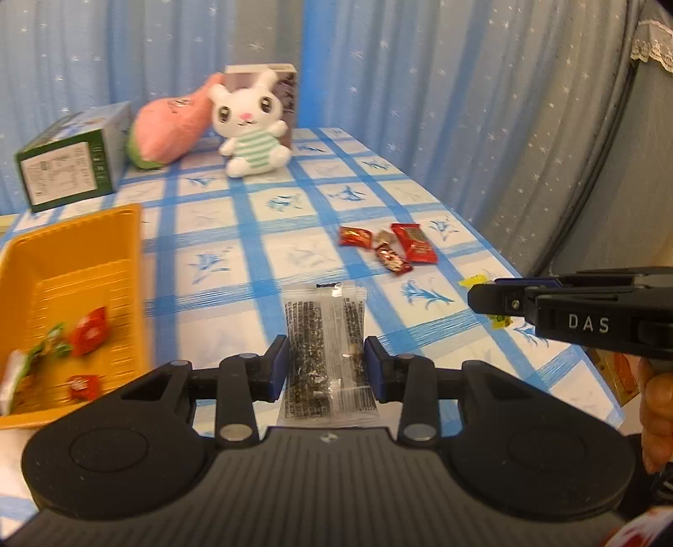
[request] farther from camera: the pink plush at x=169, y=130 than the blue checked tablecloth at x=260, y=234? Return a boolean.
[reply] True
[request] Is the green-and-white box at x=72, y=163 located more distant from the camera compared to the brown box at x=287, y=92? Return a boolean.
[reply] False
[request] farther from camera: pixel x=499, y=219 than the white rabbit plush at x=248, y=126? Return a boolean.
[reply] True
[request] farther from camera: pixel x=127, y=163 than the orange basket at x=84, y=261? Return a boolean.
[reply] True
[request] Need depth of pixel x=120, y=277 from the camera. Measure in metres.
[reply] Maybe 0.329m.
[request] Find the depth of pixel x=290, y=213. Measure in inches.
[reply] The camera is 18.1in from pixel x=290, y=213.
